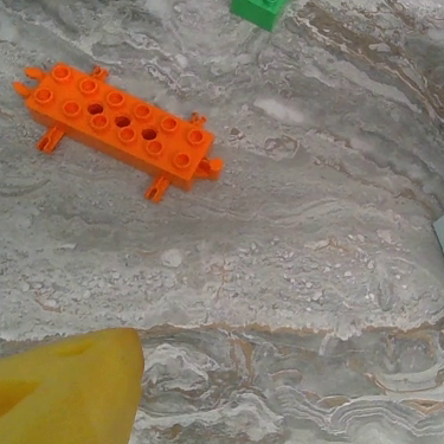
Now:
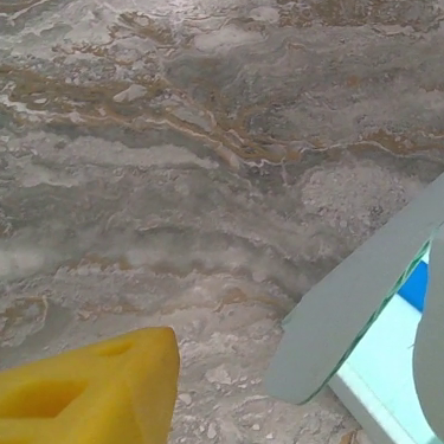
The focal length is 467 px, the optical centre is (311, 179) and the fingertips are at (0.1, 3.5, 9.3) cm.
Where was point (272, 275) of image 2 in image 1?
[436, 193]
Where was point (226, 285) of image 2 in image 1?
[405, 185]
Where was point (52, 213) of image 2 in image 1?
[315, 97]
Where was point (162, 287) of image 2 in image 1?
[366, 167]
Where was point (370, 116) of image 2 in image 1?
out of view
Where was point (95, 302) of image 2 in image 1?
[325, 157]
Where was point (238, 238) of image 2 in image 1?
[421, 161]
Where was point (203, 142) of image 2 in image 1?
[415, 94]
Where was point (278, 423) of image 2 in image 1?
[412, 282]
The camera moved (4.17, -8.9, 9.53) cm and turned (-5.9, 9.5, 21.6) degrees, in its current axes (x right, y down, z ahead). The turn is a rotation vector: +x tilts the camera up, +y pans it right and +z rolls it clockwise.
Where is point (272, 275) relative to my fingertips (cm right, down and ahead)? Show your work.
Same point in image 1: (436, 193)
Lens distortion: small
Corrected for the turn = (436, 193) rotated by (5.9, -9.5, -21.6) degrees = (346, 114)
Parallax in y = 114 − 275 = -161 px
Pixels from centre = 114 − 179 = -65 px
Depth = (focal length × move down − pixels from centre × move ahead) / parallax = (467 × (-8.9) − (-65) × 9.53) / (-161) = (-4156.3 − (-619.45)) / (-161) = -3536.85 / (-161) = 22.0 cm
Right of the camera = (x − centre x) × depth / focal length = (272 − 311) × 22.0 / 467 = -1.8 cm
Down from the camera = (y − centre y) × depth / focal length = (275 − 179) × 22.0 / 467 = 4.5 cm
Offset = (right, down, depth) − fingertips = (-1.8, 4.5, 22.0) − (0.1, 3.5, 9.3) = (-1.9, 1.0, 12.7) cm
Between the fingers? no
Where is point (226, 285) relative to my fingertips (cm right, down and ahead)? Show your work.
Same point in image 1: (405, 185)
Lens distortion: small
Corrected for the turn = (405, 185) rotated by (5.9, -9.5, -21.6) degrees = (315, 118)
Parallax in y = 118 − 285 = -167 px
Pixels from centre = 118 − 179 = -61 px
Depth = (focal length × move down − pixels from centre × move ahead) / parallax = (467 × (-8.9) − (-61) × 9.53) / (-167) = (-4156.3 − (-581.33)) / (-167) = -3574.97 / (-167) = 21.4 cm
Right of the camera = (x − centre x) × depth / focal length = (226 − 311) × 21.4 / 467 = -3.9 cm
Down from the camera = (y − centre y) × depth / focal length = (285 − 179) × 21.4 / 467 = 4.9 cm
Offset = (right, down, depth) − fingertips = (-3.9, 4.9, 21.4) − (0.1, 3.5, 9.3) = (-4.0, 1.4, 12.1) cm
Between the fingers? no
